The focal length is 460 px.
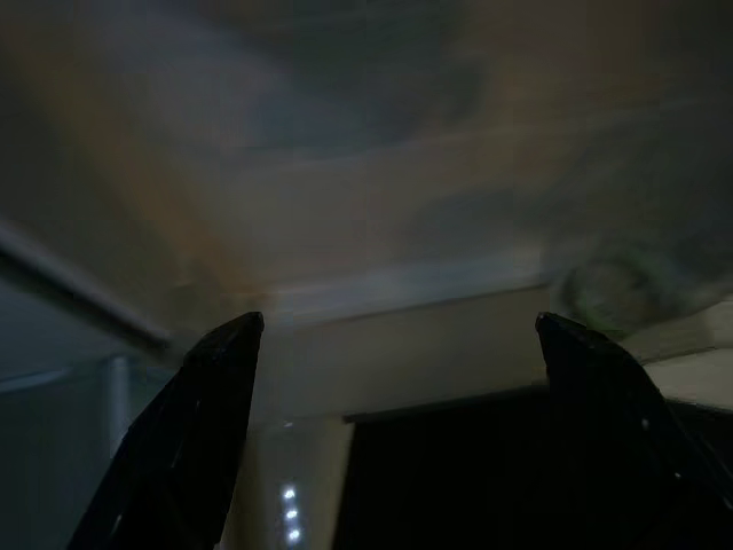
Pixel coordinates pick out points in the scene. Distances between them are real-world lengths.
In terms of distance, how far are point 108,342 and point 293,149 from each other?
0.232 metres

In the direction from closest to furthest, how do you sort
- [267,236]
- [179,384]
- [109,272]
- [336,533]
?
[179,384] → [109,272] → [267,236] → [336,533]

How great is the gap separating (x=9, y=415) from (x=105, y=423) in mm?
88

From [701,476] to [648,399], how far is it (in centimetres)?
1.3

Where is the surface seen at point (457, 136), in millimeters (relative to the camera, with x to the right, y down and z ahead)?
(51, -81, 264)

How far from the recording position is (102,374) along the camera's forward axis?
1.292 feet

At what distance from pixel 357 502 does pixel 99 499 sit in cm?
63.8

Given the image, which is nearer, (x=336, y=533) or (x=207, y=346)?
(x=207, y=346)

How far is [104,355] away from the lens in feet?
1.265

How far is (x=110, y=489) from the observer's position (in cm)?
6.3

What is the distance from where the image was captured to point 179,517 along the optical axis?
0.225 ft

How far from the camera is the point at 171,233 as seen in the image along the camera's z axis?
0.953ft

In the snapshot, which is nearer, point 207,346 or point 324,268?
point 207,346

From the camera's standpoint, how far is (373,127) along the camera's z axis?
0.251 meters

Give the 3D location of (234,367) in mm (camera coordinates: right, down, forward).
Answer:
(-26, 18, 88)

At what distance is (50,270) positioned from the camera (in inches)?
8.16

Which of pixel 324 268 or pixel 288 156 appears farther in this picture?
pixel 324 268

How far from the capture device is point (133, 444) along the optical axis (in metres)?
0.069

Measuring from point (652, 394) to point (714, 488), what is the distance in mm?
15

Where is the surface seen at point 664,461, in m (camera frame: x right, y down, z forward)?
(0.042, 0.026, 0.064)

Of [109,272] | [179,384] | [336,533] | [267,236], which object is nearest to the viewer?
[179,384]

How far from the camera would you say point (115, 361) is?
393 millimetres

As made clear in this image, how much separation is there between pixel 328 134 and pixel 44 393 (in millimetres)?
350
